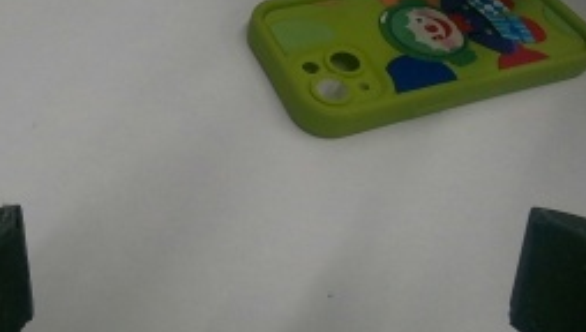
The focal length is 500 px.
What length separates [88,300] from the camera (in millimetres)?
144

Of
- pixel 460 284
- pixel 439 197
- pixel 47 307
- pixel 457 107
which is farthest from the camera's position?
pixel 457 107

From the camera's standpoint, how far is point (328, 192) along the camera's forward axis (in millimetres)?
185

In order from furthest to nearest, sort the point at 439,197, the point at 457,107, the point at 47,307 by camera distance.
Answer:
1. the point at 457,107
2. the point at 439,197
3. the point at 47,307

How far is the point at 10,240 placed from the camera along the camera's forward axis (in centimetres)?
7.6

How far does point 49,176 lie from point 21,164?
0.012m

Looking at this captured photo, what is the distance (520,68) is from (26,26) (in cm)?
21.6

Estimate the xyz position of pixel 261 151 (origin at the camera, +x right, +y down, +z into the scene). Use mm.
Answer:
(-12, -6, 191)

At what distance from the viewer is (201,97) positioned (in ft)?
0.665

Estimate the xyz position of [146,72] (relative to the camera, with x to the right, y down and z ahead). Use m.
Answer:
(-0.062, -0.039, 0.206)

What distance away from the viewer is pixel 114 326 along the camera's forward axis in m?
0.141

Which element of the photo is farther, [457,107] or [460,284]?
[457,107]

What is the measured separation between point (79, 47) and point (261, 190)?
10.5 centimetres

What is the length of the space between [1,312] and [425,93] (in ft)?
0.575

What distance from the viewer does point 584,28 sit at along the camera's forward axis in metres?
0.251

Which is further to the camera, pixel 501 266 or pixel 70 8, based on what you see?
pixel 70 8

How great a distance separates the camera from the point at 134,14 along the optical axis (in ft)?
0.746

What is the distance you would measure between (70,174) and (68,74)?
0.051 m

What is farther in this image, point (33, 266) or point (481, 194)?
point (481, 194)

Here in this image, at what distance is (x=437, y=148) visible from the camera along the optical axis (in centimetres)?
20.7

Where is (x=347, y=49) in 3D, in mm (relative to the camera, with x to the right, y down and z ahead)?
(22, -49, 218)

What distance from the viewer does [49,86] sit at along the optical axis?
0.634 feet

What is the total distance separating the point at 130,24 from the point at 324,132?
0.103 m
